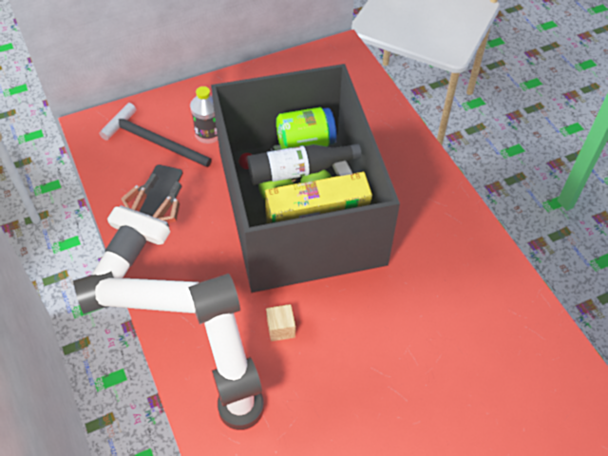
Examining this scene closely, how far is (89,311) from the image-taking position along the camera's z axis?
1.348 metres

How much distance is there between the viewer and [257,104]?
165.8 centimetres

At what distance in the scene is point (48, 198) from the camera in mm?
2738

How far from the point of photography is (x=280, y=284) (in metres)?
1.545

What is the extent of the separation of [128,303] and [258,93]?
58.3cm

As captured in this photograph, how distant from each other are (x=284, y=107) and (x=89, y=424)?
119.3 centimetres

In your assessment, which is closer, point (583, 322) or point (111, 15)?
point (111, 15)

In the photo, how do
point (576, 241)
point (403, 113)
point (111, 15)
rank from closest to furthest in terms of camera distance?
point (111, 15) → point (403, 113) → point (576, 241)

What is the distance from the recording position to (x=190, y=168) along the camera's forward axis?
1.740 metres

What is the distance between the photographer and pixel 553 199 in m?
2.751

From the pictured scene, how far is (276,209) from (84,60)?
2.198ft

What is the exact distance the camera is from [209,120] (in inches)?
67.90

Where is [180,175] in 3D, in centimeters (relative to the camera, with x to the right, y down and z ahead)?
(-28.6, -12.3, 171.9)

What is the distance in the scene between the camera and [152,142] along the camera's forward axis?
1.771 metres

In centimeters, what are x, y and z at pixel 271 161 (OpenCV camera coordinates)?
(-6.6, -13.3, 148.9)

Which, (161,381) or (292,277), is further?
(292,277)

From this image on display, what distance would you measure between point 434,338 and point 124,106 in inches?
36.91
